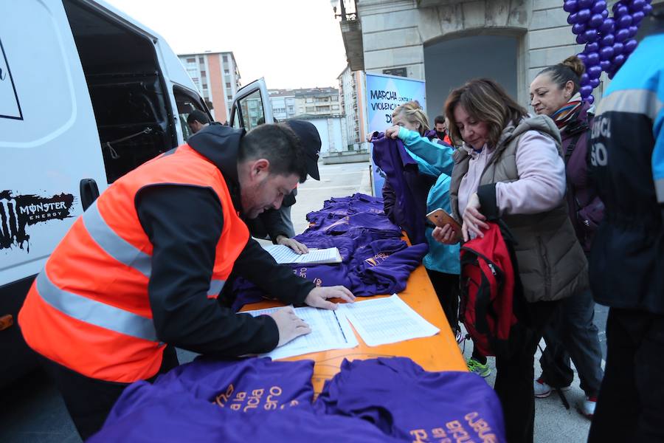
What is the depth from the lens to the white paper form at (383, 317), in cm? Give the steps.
Opposite edges: (339, 305), (439, 330)
Real size parallel to the image plane ~ 38.2 cm
Size in pixels = sqrt((439 - 339)**2 + (330 - 305)**2) = 103 px
Focal length ~ 380 px
Distance = focal length * real size / size in pixels = 380 * 38.2 / 103 = 140.9 cm
